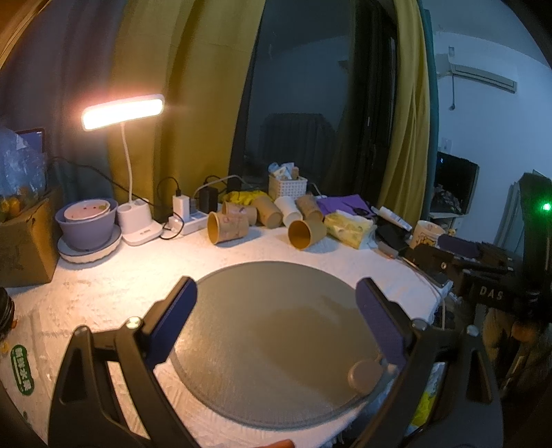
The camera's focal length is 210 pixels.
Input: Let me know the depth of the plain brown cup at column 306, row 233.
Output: 48.8 centimetres
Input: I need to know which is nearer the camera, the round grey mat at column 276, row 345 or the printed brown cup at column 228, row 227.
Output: the round grey mat
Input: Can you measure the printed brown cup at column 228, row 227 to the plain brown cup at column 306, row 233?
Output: 17.9 centimetres
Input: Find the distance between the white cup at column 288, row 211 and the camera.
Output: 57.5 centimetres
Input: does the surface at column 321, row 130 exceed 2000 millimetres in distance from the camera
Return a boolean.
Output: false
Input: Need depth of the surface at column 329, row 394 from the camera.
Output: 17.3 centimetres
